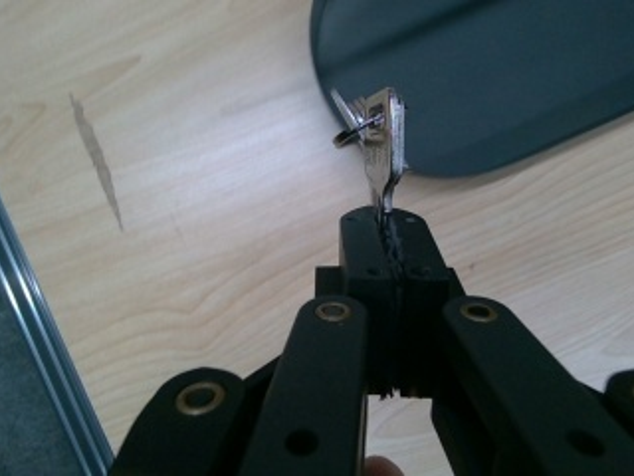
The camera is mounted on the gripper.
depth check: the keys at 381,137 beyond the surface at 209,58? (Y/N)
N
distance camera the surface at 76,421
The estimated depth of the surface at 76,421 from the camera is 106.4 cm.
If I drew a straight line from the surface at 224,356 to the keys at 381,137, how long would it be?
Between the surface at 224,356 and the keys at 381,137, the distance is 21.0 cm.
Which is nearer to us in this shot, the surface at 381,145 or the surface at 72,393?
Of the surface at 381,145 and the surface at 72,393, the shallower in depth is the surface at 381,145.
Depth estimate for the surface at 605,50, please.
The surface at 605,50 sits 23.3 cm from the camera.
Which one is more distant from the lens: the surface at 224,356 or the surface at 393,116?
Between the surface at 393,116 and the surface at 224,356, the one that lies farther from the camera is the surface at 224,356.
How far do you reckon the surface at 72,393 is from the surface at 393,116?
A straight line from the surface at 72,393 to the surface at 393,116 would be 119.8 cm long.
